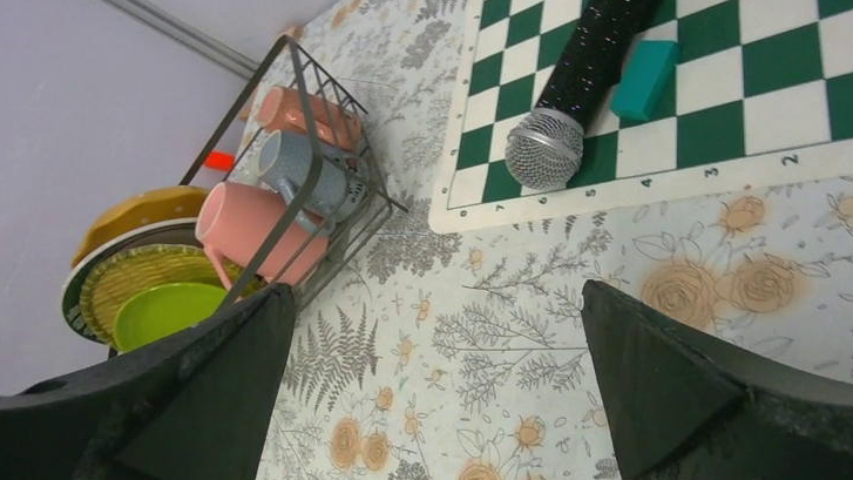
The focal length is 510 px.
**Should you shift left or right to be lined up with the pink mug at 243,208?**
left

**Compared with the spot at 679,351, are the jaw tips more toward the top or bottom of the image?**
top

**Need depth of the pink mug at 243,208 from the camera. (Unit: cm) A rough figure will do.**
45

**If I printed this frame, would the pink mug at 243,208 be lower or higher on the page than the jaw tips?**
higher

